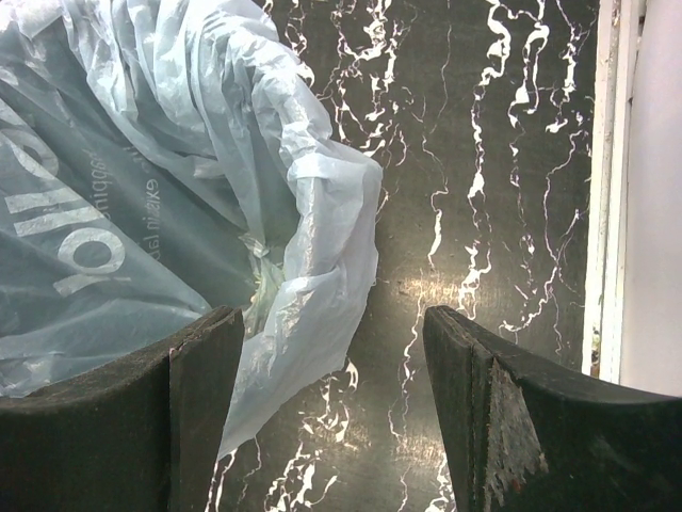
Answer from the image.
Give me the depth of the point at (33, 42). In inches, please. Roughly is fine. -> About 8 in.
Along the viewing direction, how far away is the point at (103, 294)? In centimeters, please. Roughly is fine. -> About 31 cm.
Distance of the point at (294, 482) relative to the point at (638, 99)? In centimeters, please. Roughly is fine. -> About 54 cm.
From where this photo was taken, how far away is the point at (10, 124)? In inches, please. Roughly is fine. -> About 9 in.
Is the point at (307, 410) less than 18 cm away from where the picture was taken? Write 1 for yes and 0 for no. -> 0
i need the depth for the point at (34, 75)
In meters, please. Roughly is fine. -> About 0.23 m.
